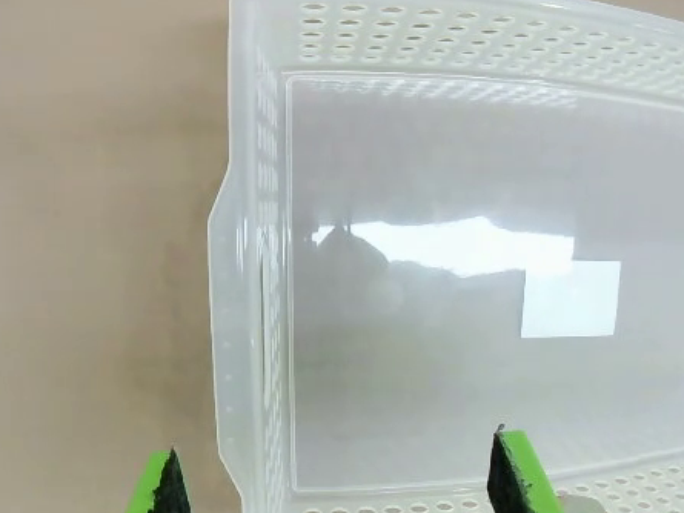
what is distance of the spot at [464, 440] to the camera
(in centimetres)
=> I'd estimate 24.2 centimetres.
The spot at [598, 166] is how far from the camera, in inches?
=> Approximately 9.1 inches.
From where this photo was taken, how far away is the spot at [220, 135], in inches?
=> The depth is 8.5 inches.
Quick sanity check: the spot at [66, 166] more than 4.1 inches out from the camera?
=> Yes.
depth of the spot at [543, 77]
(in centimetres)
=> The spot at [543, 77] sits about 21.9 centimetres away.
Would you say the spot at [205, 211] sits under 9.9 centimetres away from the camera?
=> No.
